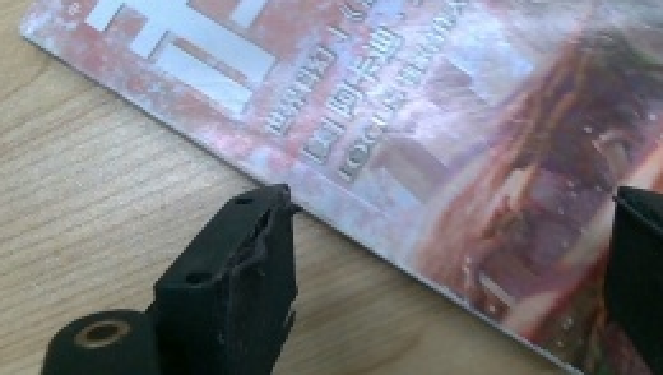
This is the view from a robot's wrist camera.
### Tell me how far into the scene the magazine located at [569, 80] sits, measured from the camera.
4.6 inches from the camera.

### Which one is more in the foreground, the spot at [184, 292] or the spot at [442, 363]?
The spot at [184, 292], by the look of it.

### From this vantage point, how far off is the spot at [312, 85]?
I'd estimate 4.8 inches.

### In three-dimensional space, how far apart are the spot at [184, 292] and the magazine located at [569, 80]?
Straight line: 3.6 inches.

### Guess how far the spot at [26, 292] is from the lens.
About 4.8 inches from the camera.

